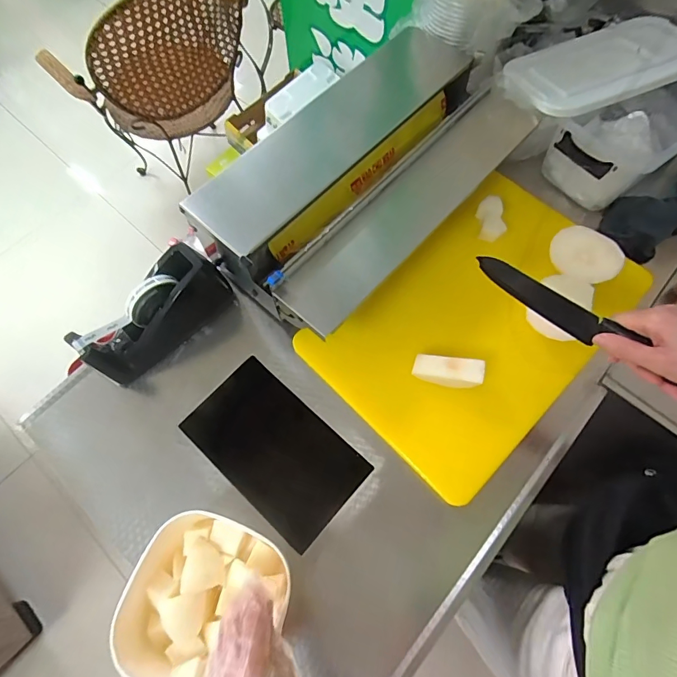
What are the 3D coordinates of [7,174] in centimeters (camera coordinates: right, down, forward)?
(-120.7, -59.9, 148.8)

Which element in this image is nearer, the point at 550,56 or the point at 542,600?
the point at 542,600

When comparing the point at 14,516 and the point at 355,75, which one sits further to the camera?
the point at 14,516

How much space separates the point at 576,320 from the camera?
1.330ft

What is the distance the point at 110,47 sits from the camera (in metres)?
0.881

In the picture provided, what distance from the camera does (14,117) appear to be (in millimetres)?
1505

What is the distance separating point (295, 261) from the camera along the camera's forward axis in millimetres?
521

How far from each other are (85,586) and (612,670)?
1430 millimetres

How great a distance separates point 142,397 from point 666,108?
3.030ft

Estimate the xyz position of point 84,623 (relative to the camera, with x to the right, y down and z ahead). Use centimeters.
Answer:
(-73.3, 82.2, 117.6)

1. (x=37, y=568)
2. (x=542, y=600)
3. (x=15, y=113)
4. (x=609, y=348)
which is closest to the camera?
(x=609, y=348)

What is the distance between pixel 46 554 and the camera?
1224mm

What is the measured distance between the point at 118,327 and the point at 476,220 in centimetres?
55.0

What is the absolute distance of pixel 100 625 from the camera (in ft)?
3.924

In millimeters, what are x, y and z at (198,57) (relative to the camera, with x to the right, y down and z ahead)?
(-364, -731, 1060)

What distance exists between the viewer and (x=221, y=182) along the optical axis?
616 mm

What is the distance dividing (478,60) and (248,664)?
0.795m

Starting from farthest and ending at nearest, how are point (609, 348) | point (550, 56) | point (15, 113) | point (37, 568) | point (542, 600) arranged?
point (15, 113)
point (37, 568)
point (550, 56)
point (542, 600)
point (609, 348)

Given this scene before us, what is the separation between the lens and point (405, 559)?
0.722 meters

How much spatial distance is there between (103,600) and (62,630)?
119 mm

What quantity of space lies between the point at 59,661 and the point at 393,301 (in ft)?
4.499

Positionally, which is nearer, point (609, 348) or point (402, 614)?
point (609, 348)

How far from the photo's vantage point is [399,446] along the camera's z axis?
550 millimetres
